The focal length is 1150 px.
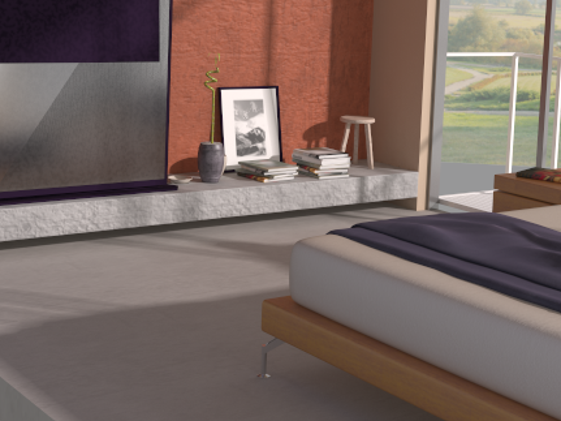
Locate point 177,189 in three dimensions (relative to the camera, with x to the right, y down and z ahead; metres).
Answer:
(-0.61, -0.13, 6.93)

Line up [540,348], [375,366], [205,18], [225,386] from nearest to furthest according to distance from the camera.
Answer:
[540,348] → [375,366] → [225,386] → [205,18]

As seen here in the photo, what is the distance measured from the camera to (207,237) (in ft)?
22.7

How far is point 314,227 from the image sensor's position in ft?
24.0

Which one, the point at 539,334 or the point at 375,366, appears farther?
the point at 375,366

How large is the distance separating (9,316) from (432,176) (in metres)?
3.48

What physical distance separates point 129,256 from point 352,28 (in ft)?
8.40

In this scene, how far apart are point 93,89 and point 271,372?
2490 mm

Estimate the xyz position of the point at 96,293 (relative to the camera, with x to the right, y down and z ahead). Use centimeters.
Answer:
(-88, 40, 571)

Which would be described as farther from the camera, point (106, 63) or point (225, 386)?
point (106, 63)

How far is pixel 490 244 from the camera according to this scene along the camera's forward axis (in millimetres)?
4337

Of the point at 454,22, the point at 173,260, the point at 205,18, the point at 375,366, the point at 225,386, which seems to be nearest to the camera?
the point at 375,366

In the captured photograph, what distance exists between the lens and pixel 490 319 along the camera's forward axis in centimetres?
360

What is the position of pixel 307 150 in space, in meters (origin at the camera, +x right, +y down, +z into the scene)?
(0.18, -0.40, 7.62)

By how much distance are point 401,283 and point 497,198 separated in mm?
2285

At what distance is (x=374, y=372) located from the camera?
4.02 meters

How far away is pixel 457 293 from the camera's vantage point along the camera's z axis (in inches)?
149

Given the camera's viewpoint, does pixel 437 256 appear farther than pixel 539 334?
Yes

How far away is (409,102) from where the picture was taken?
25.8ft

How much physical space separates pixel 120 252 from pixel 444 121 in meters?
18.7

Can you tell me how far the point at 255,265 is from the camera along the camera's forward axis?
634 centimetres

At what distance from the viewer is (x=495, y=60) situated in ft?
79.6

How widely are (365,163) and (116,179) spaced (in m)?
2.09
